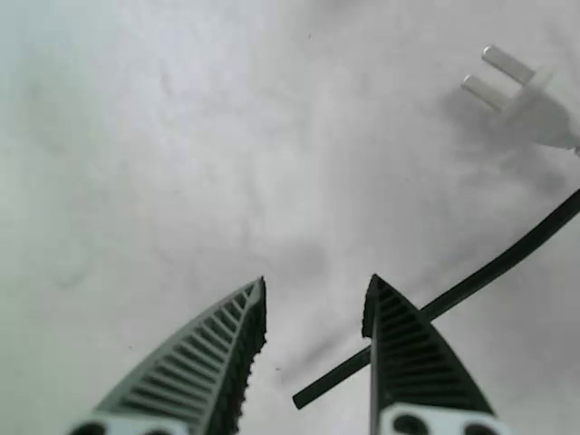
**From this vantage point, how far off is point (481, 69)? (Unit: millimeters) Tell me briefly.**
Depth: 122 millimeters.

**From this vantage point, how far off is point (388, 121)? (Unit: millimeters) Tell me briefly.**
Depth: 127 millimeters.

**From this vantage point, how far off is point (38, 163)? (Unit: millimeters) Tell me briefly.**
Depth: 140 millimeters.

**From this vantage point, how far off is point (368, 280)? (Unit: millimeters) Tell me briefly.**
Depth: 134 millimeters.

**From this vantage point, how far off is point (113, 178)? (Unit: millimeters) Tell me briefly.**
Depth: 138 millimeters.

